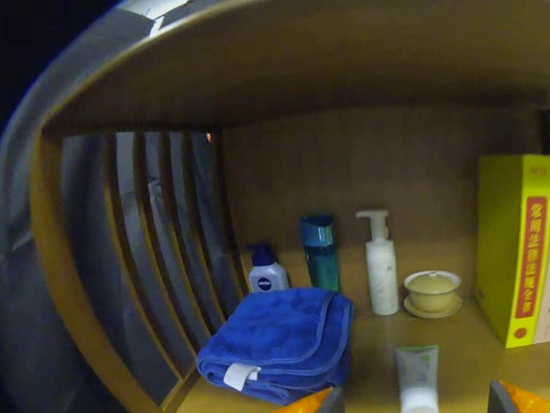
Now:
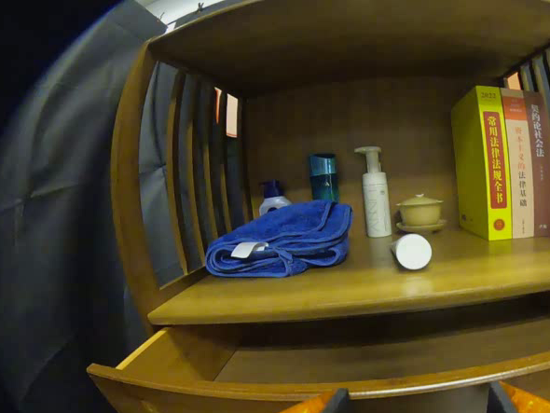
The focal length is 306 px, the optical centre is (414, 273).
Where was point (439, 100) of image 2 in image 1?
[465, 139]
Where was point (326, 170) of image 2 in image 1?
[322, 240]
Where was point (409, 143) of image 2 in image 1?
[423, 192]
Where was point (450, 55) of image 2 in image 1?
[489, 92]
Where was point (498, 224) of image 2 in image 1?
[519, 332]
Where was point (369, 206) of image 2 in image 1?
[373, 284]
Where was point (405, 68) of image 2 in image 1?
[424, 101]
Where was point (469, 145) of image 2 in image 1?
[500, 224]
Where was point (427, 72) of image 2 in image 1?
[454, 106]
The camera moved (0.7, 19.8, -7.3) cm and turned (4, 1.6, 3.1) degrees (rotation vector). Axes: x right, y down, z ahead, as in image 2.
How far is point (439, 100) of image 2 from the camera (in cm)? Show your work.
Match in image 1: (465, 139)
Lens distortion: too large to triangulate
Estimated depth ≈ 54.3 cm
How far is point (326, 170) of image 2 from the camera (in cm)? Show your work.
Match in image 1: (322, 240)
Lens distortion: too large to triangulate
Estimated depth ≈ 51.9 cm
